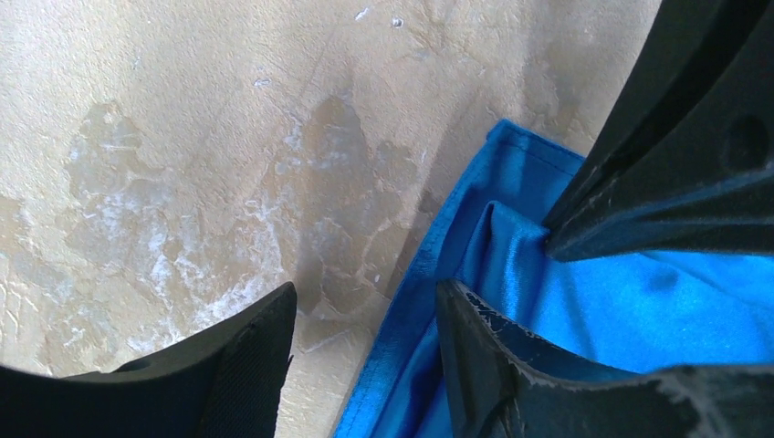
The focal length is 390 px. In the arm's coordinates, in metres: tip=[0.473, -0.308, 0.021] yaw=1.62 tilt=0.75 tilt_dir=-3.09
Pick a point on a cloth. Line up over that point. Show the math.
Cloth: at (649, 310)
Where the gripper would land: (372, 286)
Error right in the image ≈ 0.109 m
Error up in the image ≈ -0.009 m
Image right, in the arm's axes = (cos(yaw), sin(yaw)) = (cos(1.62), sin(1.62)) = (-0.049, 0.999)
Image up, in the arm's axes = (-sin(yaw), cos(yaw)) = (-0.999, -0.049)
Move = error right · image right + error up · image up = 0.109 · (-0.049, 0.999) + (-0.009) · (-0.999, -0.049) = (0.004, 0.109) m
New position = tip + move = (0.473, -0.308) + (0.004, 0.109) = (0.477, -0.199) m
Length of the move = √(0.004² + 0.109²) = 0.109 m
Already lined up (within 0.02 m)? 0.109 ≥ 0.02, so no
